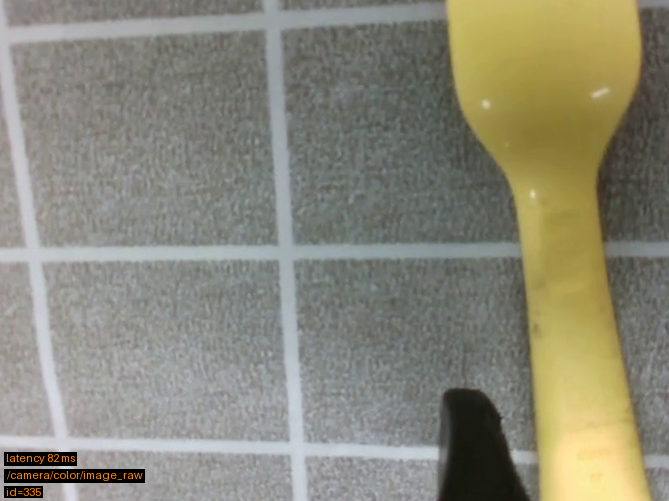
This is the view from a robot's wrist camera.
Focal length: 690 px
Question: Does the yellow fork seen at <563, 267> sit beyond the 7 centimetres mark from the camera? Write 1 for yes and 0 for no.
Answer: 1

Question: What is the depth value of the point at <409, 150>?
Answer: 12.8 centimetres from the camera.

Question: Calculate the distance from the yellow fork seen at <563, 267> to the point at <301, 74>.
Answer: Estimated: 5.8 centimetres.

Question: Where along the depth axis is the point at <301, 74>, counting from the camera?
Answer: The camera is 12.8 centimetres from the point at <301, 74>.

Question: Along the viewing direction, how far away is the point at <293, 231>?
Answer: Around 13.5 centimetres.

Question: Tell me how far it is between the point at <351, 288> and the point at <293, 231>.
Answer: Estimated: 1.6 centimetres.

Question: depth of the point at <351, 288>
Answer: That's 13.6 centimetres.

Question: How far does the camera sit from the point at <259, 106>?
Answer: It's roughly 13.1 centimetres from the lens.

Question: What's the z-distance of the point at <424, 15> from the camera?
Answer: I'd say 12.2 centimetres.

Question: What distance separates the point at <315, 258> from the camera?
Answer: It's 13.6 centimetres away.

